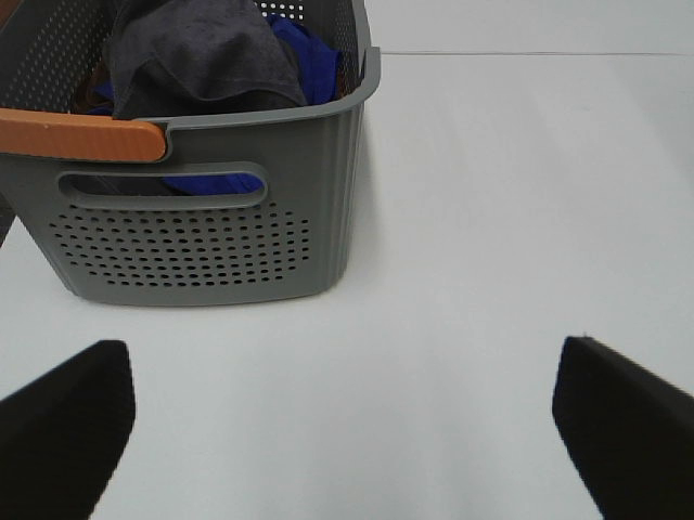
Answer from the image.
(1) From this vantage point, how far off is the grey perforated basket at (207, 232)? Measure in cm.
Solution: about 35.3cm
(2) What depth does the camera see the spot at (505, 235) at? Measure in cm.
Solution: about 49.6cm
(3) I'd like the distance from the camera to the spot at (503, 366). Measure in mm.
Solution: about 405mm
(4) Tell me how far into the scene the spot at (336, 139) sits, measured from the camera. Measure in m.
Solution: about 0.311m
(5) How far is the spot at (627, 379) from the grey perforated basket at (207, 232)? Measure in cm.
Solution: about 29.4cm
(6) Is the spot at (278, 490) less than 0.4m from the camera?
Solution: yes
